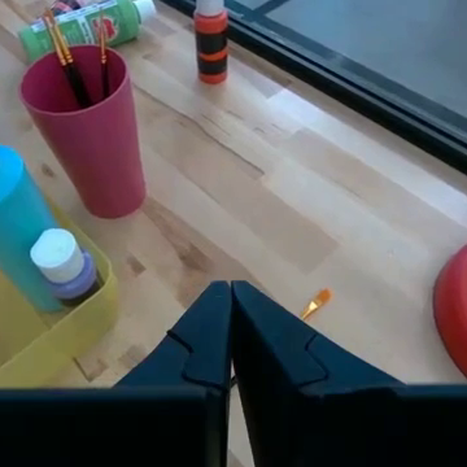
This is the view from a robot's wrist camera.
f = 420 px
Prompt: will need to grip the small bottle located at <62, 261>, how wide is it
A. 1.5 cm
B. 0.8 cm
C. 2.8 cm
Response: C

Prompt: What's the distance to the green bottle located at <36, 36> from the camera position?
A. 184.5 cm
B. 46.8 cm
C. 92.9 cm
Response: B

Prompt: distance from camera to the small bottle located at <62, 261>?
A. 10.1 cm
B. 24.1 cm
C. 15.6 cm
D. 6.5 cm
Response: B

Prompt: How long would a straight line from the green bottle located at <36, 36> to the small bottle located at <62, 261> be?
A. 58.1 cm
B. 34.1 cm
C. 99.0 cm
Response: B

